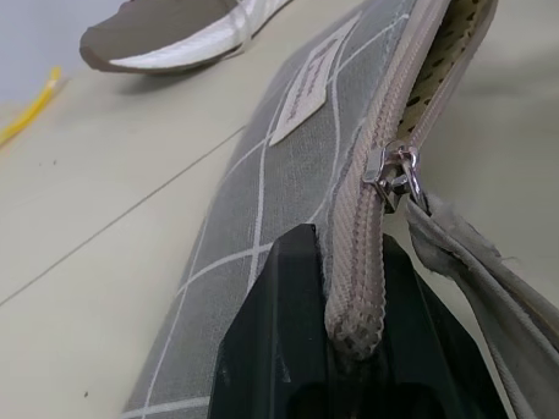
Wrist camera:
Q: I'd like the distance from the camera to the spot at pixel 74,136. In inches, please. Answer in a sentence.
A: The z-distance from the camera to the spot at pixel 74,136 is 15in.
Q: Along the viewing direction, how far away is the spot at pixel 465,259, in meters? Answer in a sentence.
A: The camera is separated from the spot at pixel 465,259 by 0.07m.
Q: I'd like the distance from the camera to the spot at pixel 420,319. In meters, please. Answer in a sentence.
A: The spot at pixel 420,319 is at a depth of 0.07m.
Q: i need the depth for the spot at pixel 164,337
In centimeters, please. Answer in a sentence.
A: The camera is separated from the spot at pixel 164,337 by 14cm.
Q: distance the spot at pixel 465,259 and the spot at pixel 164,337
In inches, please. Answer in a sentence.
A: The vector from the spot at pixel 465,259 to the spot at pixel 164,337 has a length of 4in.
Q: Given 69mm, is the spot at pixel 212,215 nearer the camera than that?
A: no
